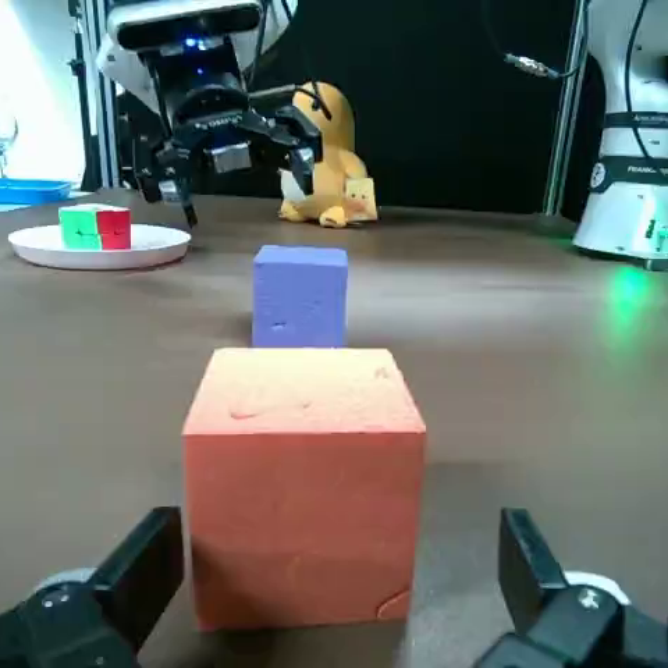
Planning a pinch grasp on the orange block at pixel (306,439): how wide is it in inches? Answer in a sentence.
A gripper closing on the orange block at pixel (306,439) needs an opening of about 2.3 inches.

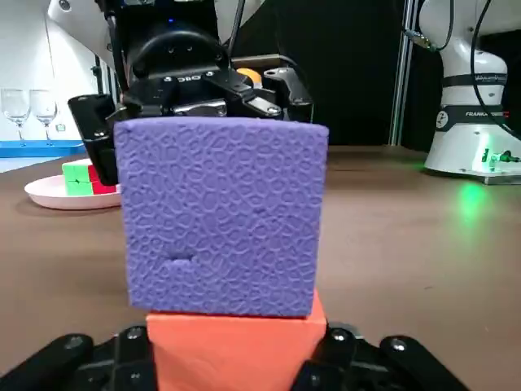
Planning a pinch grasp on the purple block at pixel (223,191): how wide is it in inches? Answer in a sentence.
A gripper closing on the purple block at pixel (223,191) needs an opening of about 2.3 inches.

